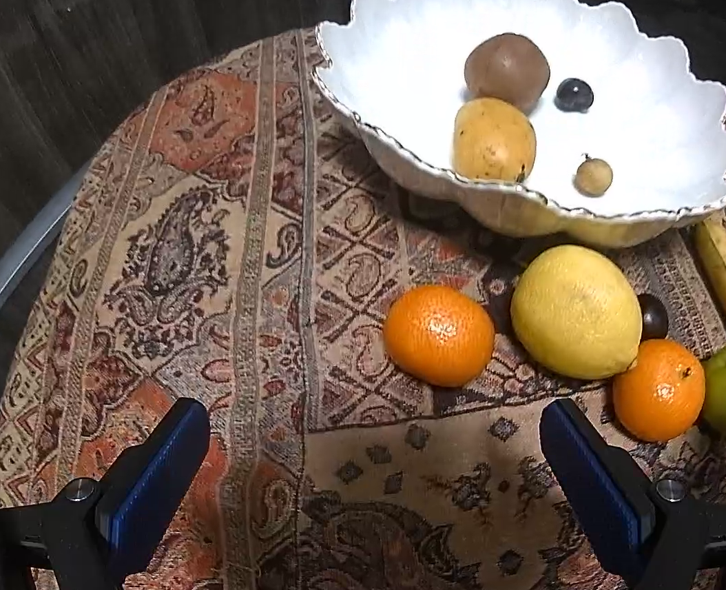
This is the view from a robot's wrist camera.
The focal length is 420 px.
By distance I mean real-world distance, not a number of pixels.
- How far off is point (178, 477) from point (338, 244)? Roughly is fine. Reply in plain English.
- My estimate is 16 centimetres.
- Which of point (88, 526) and point (441, 373) is at the greater distance from the camera? Reply in plain English.
- That would be point (441, 373).
- What's the distance to point (178, 477) from the camera position? Roughly is fine. Reply in plain English.
- Close to 9 centimetres.
- Point (500, 9) and point (338, 244): which is further from the camera? Reply in plain English.
- Point (500, 9) is further away.
- the depth at point (506, 277)? Roughly is fine. Reply in plain English.
- About 21 centimetres.
